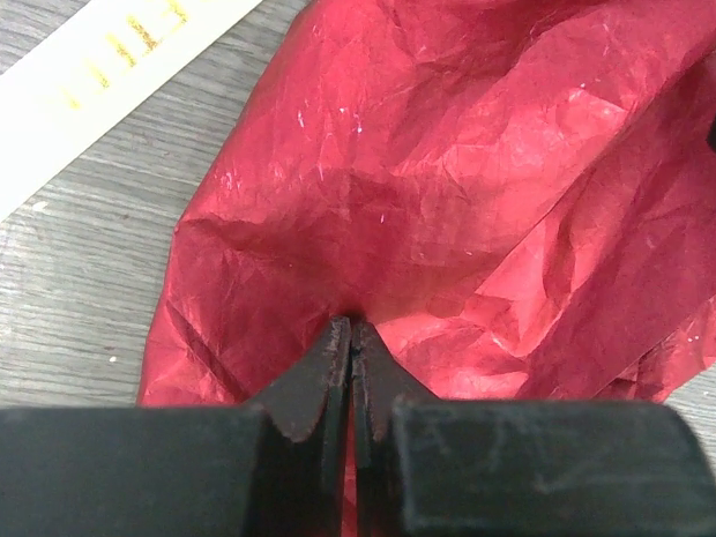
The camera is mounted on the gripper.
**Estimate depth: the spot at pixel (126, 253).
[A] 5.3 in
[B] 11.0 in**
A

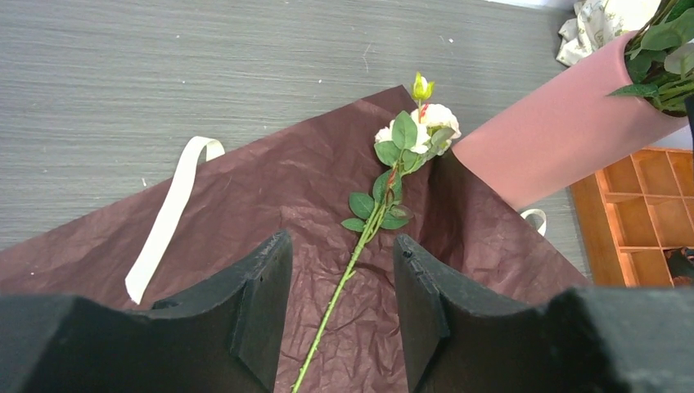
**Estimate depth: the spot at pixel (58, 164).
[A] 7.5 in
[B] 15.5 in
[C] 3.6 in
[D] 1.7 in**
B

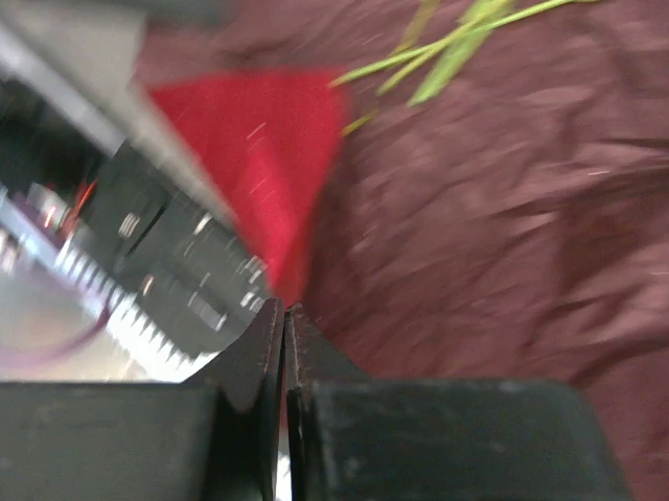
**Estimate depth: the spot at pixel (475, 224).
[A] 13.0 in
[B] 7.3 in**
A

